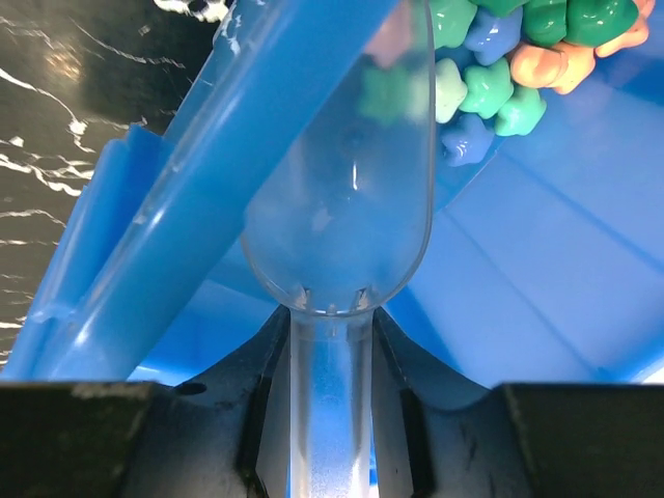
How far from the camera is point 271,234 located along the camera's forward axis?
123 mm

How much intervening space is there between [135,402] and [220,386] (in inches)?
1.58

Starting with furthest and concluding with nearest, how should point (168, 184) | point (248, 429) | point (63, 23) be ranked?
point (63, 23) > point (168, 184) > point (248, 429)

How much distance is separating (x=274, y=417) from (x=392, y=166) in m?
0.081

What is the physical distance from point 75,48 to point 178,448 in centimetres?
16.6

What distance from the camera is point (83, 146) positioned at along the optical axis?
0.182 m

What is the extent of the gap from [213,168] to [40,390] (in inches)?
2.54

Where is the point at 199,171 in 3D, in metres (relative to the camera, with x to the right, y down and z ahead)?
(-0.030, -0.018, 0.090)

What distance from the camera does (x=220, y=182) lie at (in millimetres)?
93

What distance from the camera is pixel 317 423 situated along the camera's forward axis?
0.121 meters

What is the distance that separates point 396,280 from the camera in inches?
4.99

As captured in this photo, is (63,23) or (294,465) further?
(63,23)

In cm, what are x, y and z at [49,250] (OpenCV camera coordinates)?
(-16.1, -0.2, 22.5)

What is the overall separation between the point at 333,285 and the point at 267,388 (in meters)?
0.051

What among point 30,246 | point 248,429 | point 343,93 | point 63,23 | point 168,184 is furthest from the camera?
point 30,246

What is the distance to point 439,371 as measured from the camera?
0.081 m

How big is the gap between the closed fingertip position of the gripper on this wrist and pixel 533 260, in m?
0.093

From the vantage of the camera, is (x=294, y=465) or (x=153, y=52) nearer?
(x=294, y=465)

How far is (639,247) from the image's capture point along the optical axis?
14.7 centimetres

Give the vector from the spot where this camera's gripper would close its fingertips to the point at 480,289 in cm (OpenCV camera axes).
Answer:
(7.0, -0.2, 4.1)

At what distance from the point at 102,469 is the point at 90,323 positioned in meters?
0.082

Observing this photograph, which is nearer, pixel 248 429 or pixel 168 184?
pixel 248 429

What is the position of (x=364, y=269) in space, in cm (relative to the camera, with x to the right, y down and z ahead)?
(0.9, 0.5, 12.4)

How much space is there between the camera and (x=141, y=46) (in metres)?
0.156

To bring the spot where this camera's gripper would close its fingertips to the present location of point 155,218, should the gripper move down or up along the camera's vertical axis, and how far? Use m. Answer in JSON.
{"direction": "up", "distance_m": 0.027}

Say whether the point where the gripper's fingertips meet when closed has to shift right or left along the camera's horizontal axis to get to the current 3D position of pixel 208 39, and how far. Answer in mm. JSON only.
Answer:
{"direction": "left", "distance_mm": 49}

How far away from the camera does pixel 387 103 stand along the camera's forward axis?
4.94 inches
